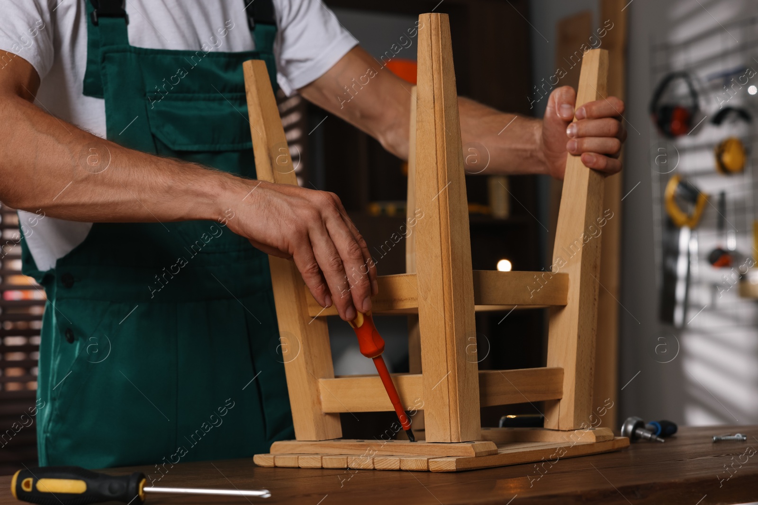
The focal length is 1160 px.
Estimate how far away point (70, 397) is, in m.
1.35
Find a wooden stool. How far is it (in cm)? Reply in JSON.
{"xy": [445, 305], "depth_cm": 108.3}
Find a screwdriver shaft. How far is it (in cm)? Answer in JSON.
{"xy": [211, 491], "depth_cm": 95.0}
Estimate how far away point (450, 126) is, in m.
1.10
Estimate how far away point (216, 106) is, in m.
1.47
